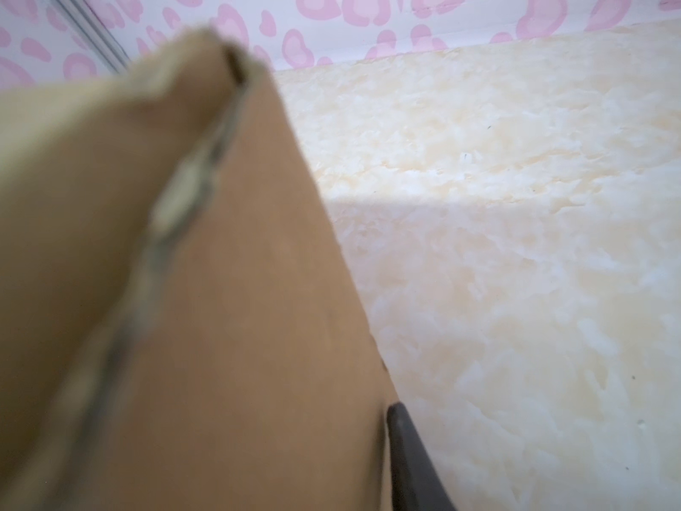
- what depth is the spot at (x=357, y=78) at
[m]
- approx. 0.429 m
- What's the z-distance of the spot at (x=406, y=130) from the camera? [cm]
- approx. 34.0 cm
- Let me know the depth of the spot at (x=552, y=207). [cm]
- approx. 23.4 cm
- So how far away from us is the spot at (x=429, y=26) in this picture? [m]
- approx. 0.420 m
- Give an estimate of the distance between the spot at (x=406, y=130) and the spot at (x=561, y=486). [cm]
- approx. 32.7 cm
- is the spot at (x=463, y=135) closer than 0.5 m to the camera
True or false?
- true
